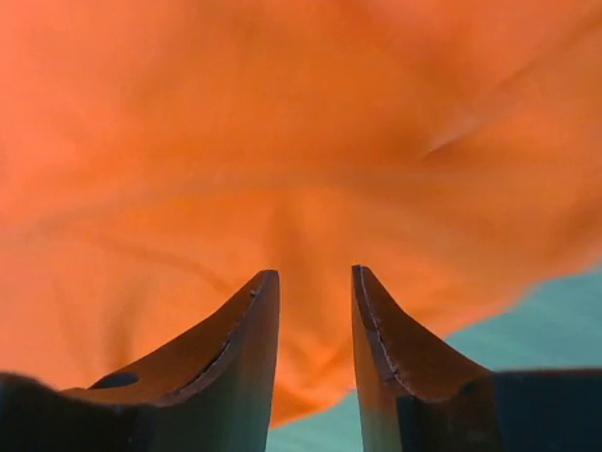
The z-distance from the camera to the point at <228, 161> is 0.177 meters.
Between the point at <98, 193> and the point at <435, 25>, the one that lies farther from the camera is the point at <98, 193>.
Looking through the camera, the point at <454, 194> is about 0.177 meters away.
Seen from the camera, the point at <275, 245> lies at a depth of 0.194 meters.
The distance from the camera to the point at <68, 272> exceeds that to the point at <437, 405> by 0.166 meters.
